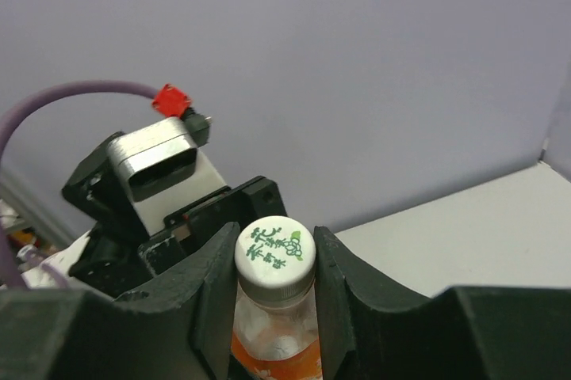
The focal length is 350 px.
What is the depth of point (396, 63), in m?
0.582
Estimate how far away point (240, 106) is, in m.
0.577
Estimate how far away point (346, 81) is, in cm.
58.5
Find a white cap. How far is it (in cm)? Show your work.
Position in the image: (274, 249)
Opposite edges: (275, 216), (275, 306)
Span in the image = 306 − 216 = 90 px
Actual span ≈ 3.2 cm
Distance = focal length × actual span ÷ span in the image = 350 × 3.2 ÷ 90 = 12.4 cm
